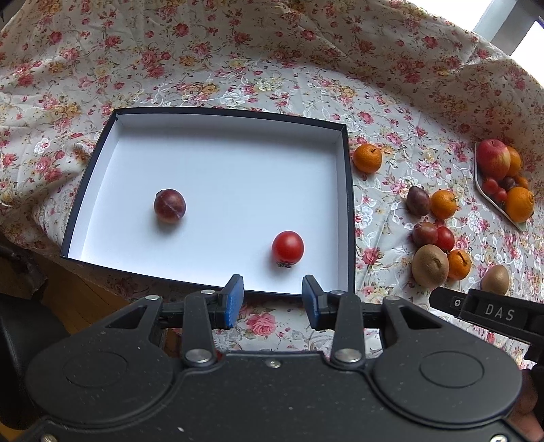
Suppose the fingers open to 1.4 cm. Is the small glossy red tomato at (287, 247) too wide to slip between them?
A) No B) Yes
B
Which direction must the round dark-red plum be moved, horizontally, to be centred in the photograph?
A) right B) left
A
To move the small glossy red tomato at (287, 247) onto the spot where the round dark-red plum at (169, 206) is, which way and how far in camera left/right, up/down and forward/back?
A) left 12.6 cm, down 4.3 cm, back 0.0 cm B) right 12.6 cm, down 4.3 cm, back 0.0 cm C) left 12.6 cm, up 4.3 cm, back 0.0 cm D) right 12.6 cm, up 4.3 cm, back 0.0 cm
C
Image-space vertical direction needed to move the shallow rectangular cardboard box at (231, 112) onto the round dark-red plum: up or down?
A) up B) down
B
